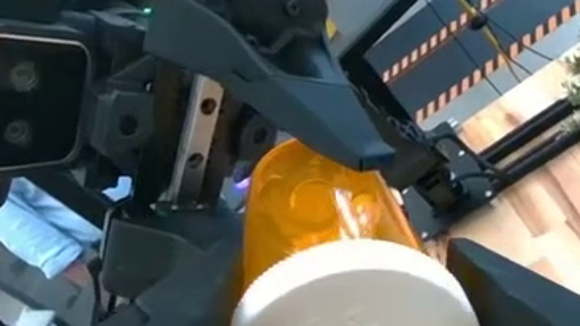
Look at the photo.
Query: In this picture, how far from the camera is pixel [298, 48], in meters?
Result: 0.164 meters
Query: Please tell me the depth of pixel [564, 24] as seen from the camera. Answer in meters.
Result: 2.191 meters
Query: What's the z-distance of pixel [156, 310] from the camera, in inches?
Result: 2.8 inches
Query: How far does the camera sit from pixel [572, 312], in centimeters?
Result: 7.0 centimeters
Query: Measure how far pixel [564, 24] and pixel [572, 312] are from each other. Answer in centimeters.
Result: 249.3 centimeters
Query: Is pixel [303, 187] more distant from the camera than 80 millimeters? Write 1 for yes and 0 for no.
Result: 1
